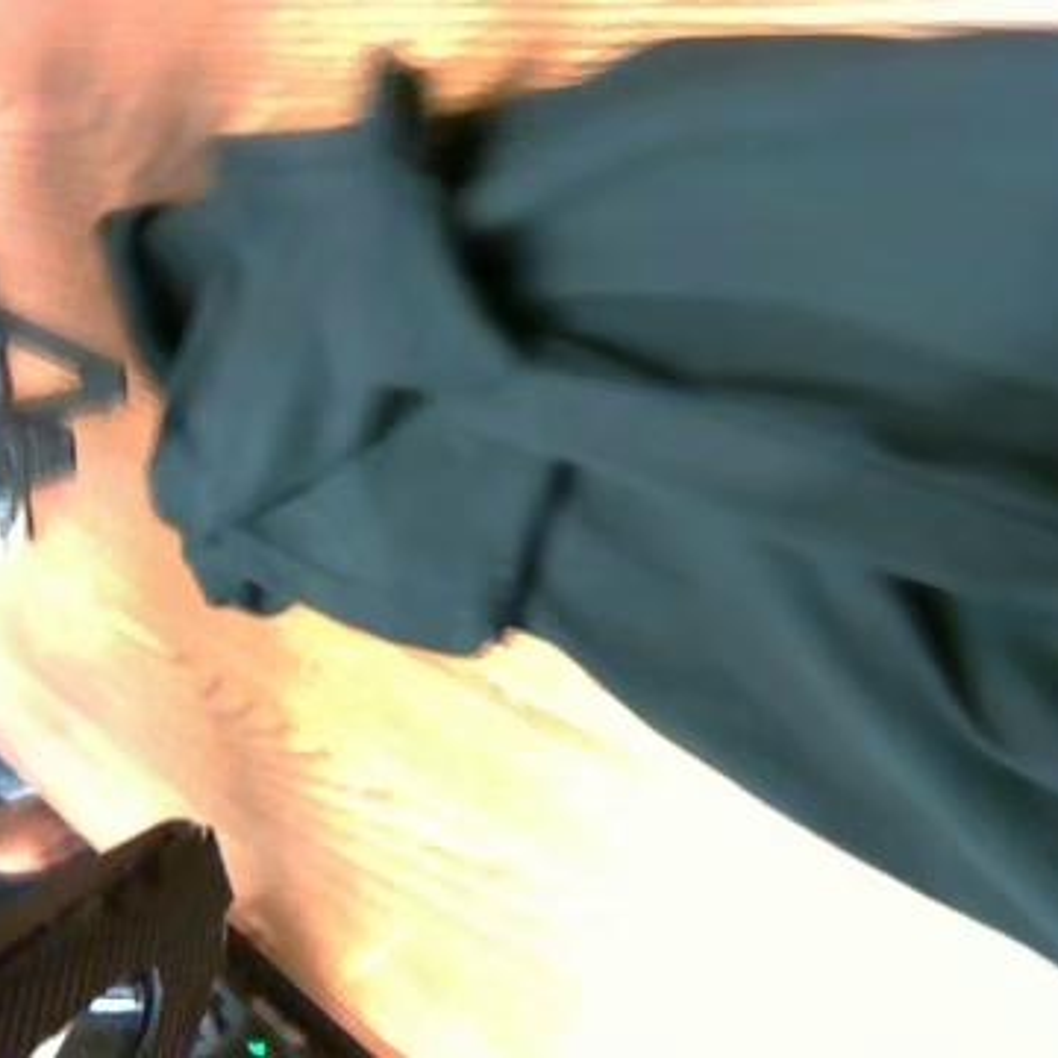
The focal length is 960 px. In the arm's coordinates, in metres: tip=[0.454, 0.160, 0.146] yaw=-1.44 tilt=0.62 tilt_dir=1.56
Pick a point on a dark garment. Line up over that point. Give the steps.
Dark garment: pixel (985, 392)
Spot straight below the gripper: (1028, 527)
Error right in the image ~ -0.016 m
Error up in the image ~ 0.022 m
Image right, in the arm's axes = (cos(yaw), sin(yaw)) = (cos(-1.44), sin(-1.44)) = (0.130, -0.991)
Image up, in the arm's axes = (-sin(yaw), cos(yaw)) = (0.991, 0.130)
Move = error right * image right + error up * image up = -0.016 * (0.130, -0.991) + 0.022 * (0.991, 0.130) = (0.020, 0.019) m
Target = tip + move = (0.454, 0.160) + (0.020, 0.019) = (0.474, 0.179) m
Length of the move = sqrt(0.020**2 + 0.019**2) = 0.028 m
Lined up before moving (within 0.02 m)? 0.028 >= 0.02, so no
